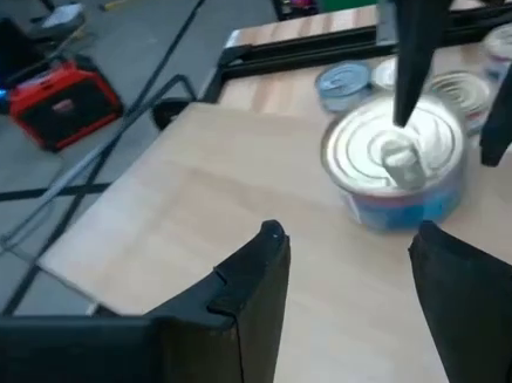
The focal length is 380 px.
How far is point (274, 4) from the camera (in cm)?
215.9
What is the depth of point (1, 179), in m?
2.365
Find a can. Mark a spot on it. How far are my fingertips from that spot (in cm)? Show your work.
Where the fingertips would meet: pixel (349, 241), depth ≈ 11.0 cm
Can: pixel (342, 82), depth ≈ 55.4 cm
Forward = object depth − fingertip depth = 55.4 − 11.0 = 44.4 cm
Right of the fingertips ≈ 3.2 cm
Down from the fingertips ≈ -15.5 cm
Total distance = √(forward² + right² + down²) = √(44.4² + 3.2² + (-15.5)²) = 47.1 cm
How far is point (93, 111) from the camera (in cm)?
244.0
